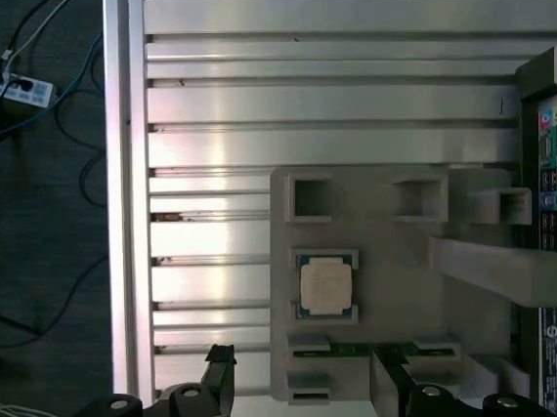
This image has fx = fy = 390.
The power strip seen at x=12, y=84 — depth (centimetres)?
roughly 113.0 centimetres

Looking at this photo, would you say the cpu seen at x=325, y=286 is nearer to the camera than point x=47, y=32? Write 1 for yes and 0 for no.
1

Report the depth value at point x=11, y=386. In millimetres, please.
roughly 1169 millimetres

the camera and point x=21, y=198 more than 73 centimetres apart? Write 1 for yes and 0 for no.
1

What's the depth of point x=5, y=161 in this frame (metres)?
roughly 1.150 metres

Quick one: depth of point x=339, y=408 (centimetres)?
roughly 34.7 centimetres

